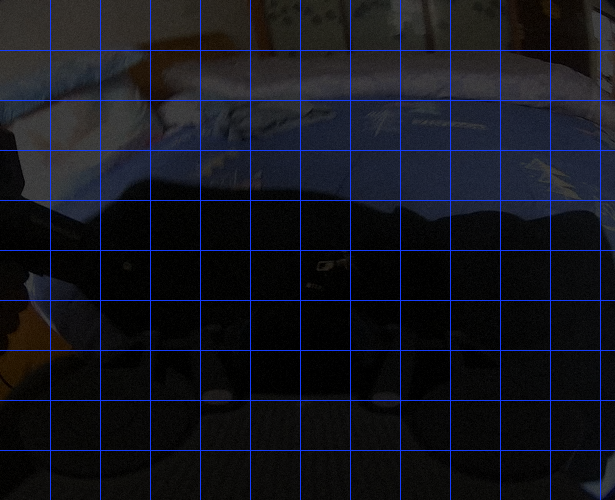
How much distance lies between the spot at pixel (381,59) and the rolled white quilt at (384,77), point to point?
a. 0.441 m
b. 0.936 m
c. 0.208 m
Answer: a. 0.441 m
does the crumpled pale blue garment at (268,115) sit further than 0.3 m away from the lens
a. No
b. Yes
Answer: b. Yes
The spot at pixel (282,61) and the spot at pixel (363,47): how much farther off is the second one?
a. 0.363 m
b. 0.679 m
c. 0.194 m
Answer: a. 0.363 m
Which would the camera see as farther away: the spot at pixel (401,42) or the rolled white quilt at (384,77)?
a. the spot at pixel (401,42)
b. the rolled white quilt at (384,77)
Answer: a. the spot at pixel (401,42)
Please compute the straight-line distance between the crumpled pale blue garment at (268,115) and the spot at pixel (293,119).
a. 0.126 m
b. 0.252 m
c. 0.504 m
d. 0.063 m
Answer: d. 0.063 m
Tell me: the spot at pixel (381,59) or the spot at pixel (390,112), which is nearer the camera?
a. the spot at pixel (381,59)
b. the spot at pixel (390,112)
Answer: b. the spot at pixel (390,112)
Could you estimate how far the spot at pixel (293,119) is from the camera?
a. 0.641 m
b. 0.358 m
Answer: a. 0.641 m
